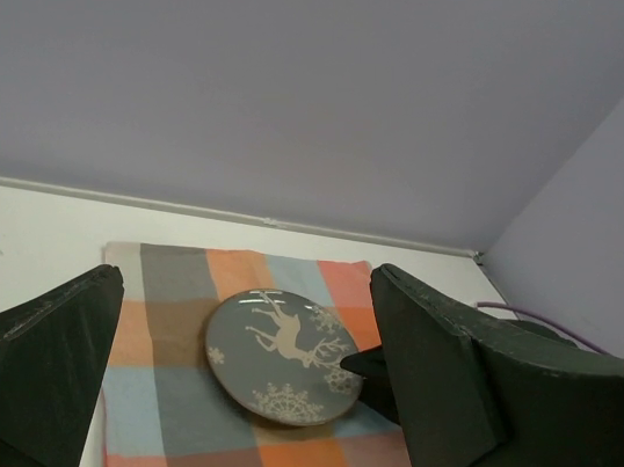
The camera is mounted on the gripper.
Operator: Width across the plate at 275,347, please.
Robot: 21.6cm
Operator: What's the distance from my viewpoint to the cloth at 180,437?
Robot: 47.3cm
